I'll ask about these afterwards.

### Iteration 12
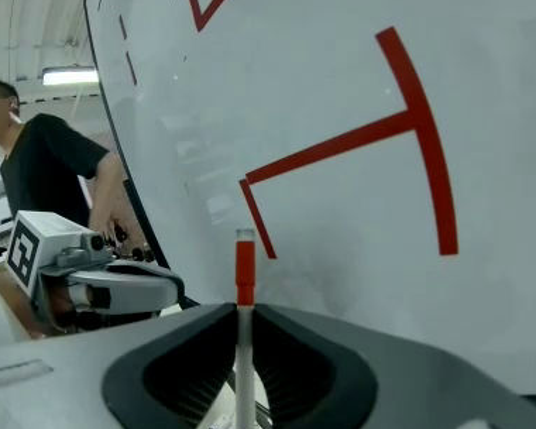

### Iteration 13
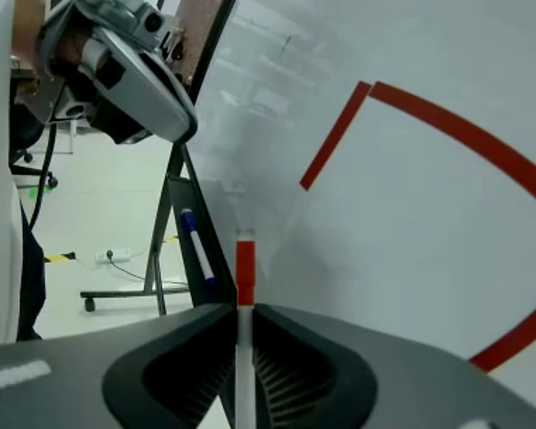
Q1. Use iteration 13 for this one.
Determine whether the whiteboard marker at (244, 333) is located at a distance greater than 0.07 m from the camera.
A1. Yep

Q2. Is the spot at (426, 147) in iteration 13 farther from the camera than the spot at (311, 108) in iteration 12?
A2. Nope

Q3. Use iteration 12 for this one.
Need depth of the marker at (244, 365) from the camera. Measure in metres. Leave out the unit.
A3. 0.113

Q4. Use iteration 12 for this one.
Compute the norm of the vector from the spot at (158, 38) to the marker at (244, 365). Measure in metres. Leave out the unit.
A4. 0.321

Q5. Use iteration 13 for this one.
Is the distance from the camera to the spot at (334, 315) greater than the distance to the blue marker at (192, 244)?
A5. Nope

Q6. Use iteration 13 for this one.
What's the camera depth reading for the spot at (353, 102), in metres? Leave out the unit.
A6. 0.120

